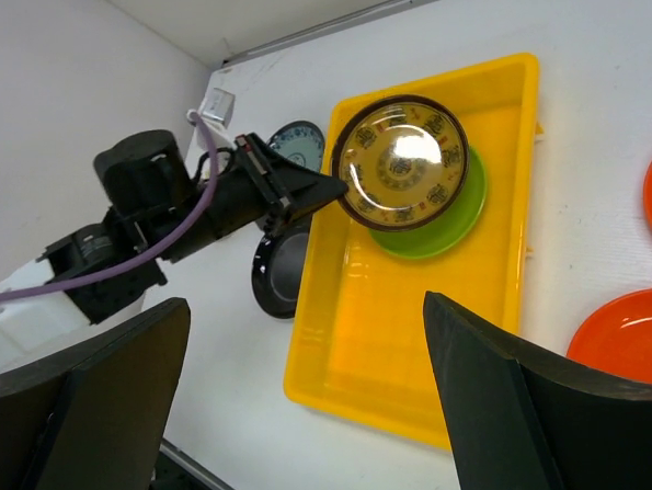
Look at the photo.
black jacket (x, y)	Not in this picture.
lens-to-spot at pixel (73,364) distance	9cm.
dist the spot at pixel (343,345) to the spot at pixel (326,75)	42cm.
sensor-to-bin at (407,345) distance	47cm.
